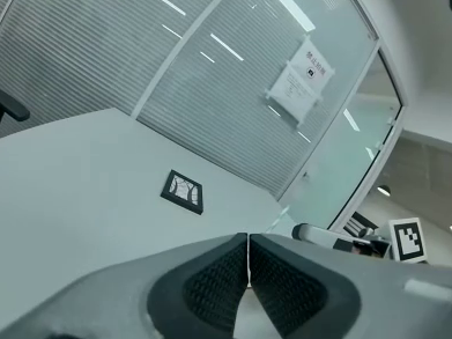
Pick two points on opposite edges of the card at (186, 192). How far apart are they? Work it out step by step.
Physical span ≈ 11.4 cm
Opposite edges: (165, 182), (203, 201)
Span in pixels = √((203 − 165)² + (201 − 182)²) = 42 px
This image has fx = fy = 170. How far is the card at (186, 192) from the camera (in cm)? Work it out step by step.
Distance from the camera = focal length × physical span / span in pixels = 170 × 11.4 / 42 = 46.1 cm
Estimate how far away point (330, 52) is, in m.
1.074
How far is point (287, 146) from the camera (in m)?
1.183
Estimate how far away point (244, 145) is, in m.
1.064
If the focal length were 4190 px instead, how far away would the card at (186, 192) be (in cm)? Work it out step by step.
Distance from the camera = focal length × physical span / span in pixels = 4190 × 11.4 / 42 = 1137.3 cm
